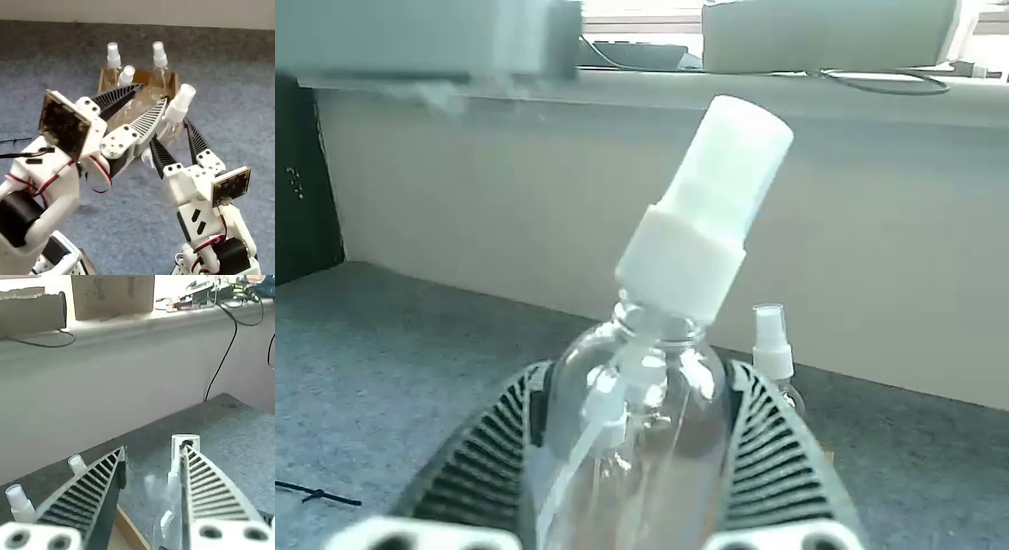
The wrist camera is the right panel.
measured depth of the spot at (401, 349)	52.5 cm
the held bottle at (642, 448) to the spot at (747, 130) straight line	7.0 cm
the held bottle at (642, 448) z-depth	11.2 cm
range to the spot at (872, 340)	47.8 cm
the spot at (627, 383) depth value	11.1 cm
